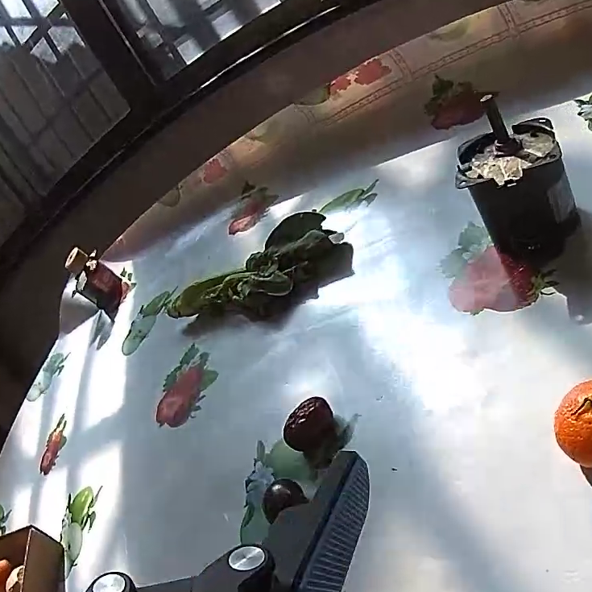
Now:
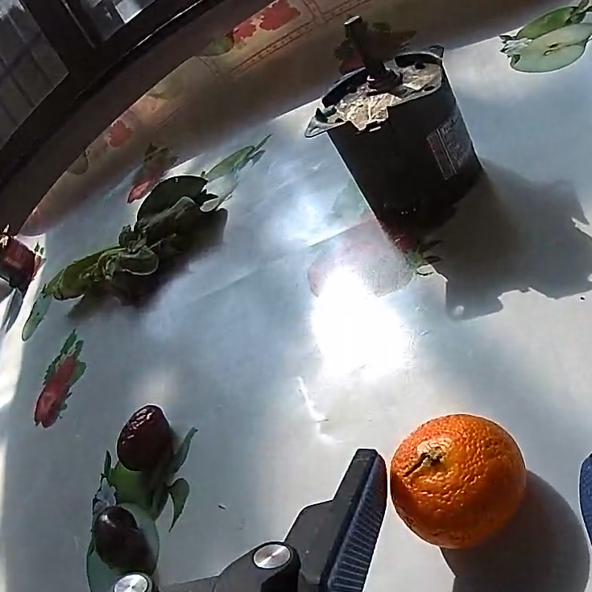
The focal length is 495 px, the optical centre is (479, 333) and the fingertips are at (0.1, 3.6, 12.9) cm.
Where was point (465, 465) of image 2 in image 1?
out of view
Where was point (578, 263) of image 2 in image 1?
out of view
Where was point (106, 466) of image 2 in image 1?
[260, 452]
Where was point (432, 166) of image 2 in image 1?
[549, 213]
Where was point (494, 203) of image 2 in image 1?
out of view
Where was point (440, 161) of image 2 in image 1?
[555, 209]
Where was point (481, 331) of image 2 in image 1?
out of view
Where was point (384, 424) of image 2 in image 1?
[533, 399]
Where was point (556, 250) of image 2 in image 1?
out of view
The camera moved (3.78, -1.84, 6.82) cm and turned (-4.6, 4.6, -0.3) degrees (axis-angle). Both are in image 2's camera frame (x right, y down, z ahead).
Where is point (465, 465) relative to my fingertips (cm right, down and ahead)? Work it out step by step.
Same point in image 1: out of view, so can't triangulate
Depth ≈ 11.5 cm
Right of the camera = (x - centre x) · depth / focal length = (465 - 479) · 11.5 / 495 = -0.3 cm
Down from the camera = (y - centre y) · depth / focal length = (465 - 333) · 11.5 / 495 = 3.1 cm
Offset = (right, down, depth) - fingertips = (-0.3, 3.1, 11.5) - (0.1, 3.6, 12.9) = (-0.4, -0.5, -1.4) cm
If I closed now, would that point be between the fingertips? yes
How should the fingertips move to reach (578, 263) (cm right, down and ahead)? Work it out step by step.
Same point in image 1: out of view, so can't triangulate
Depth ≈ 17.6 cm
Right of the camera = (x - centre x) · depth / focal length = (578 - 479) · 17.6 / 495 = 3.5 cm
Down from the camera = (y - centre y) · depth / focal length = (263 - 333) · 17.6 / 495 = -2.5 cm
Offset = (right, down, depth) - fingertips = (3.5, -2.5, 17.6) - (0.1, 3.6, 12.9) = (3.4, -6.1, 4.7) cm
If I closed now, would that point be between the fingertips? no
